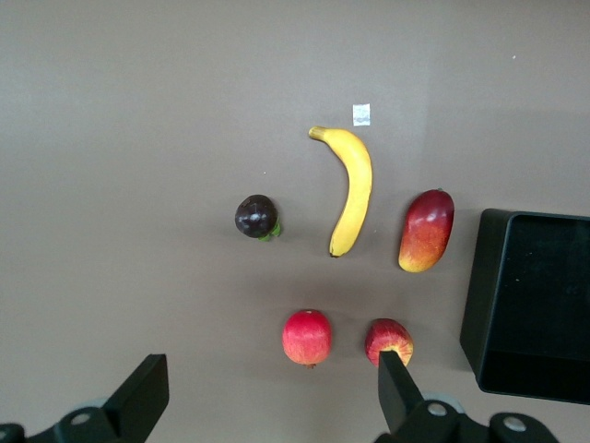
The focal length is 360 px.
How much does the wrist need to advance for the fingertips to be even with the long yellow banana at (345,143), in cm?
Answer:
33.8 cm.
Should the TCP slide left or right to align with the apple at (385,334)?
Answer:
Right.
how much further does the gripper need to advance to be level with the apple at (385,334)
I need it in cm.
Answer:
34.3 cm.
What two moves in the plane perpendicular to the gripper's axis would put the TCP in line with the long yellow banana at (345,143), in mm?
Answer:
Right: 74 mm, then up: 145 mm.
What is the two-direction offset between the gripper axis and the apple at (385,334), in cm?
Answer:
Right: 13.7 cm, then down: 12.6 cm.
